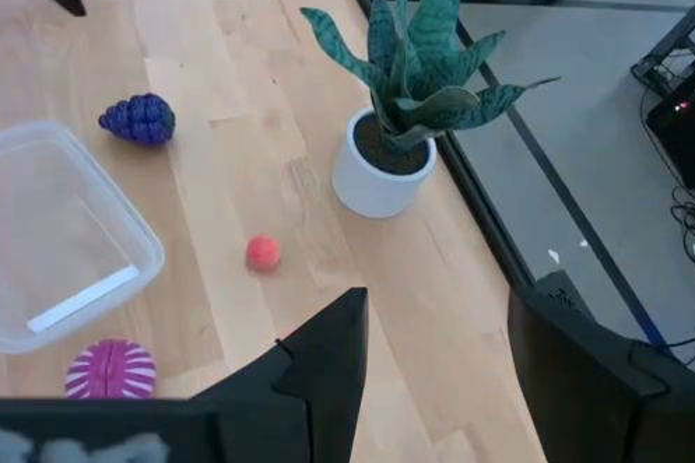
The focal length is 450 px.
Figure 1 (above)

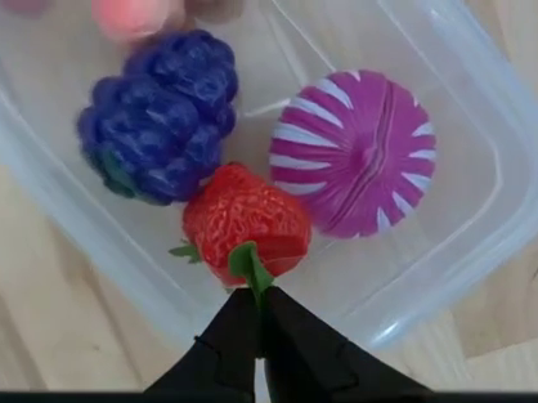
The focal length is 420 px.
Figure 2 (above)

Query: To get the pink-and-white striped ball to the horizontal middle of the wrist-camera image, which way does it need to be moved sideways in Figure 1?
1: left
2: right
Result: 2
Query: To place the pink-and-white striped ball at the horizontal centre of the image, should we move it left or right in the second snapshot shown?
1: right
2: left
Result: 2
